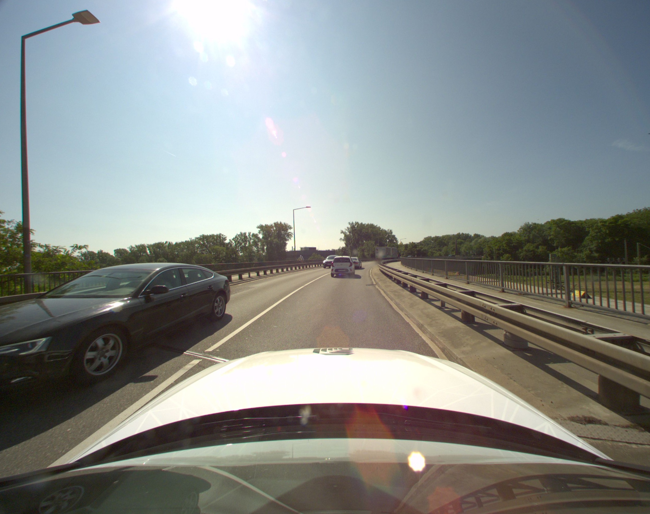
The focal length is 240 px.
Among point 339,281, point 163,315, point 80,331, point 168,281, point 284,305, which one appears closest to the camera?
point 80,331

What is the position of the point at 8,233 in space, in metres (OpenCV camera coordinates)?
(-10.67, -0.72, 8.07)

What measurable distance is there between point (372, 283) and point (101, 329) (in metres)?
10.8

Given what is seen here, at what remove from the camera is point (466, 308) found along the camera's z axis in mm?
4194

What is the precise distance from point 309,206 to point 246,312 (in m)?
30.0

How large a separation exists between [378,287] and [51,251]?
1193 cm

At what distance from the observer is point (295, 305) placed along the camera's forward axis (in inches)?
282

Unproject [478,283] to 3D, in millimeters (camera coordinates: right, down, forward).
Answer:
(6038, 1122, 9858)

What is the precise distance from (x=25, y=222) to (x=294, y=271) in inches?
671

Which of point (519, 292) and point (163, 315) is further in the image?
point (519, 292)

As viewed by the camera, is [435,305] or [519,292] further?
[519,292]

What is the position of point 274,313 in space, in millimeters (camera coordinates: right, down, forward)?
(-1426, 1475, 6283)

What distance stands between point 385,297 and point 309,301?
2.53 metres

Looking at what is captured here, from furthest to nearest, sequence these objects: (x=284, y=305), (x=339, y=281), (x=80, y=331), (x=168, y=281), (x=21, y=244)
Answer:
(x=339, y=281) → (x=21, y=244) → (x=284, y=305) → (x=168, y=281) → (x=80, y=331)

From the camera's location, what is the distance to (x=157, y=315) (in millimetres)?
3914

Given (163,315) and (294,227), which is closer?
(163,315)

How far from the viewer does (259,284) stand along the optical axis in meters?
12.9

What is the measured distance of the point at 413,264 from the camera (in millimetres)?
20866

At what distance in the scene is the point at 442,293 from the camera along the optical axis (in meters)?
5.34

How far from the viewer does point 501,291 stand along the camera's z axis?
25.9 ft

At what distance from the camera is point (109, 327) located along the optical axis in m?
3.24

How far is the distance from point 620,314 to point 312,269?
80.8 ft

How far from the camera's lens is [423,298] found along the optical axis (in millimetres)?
7262
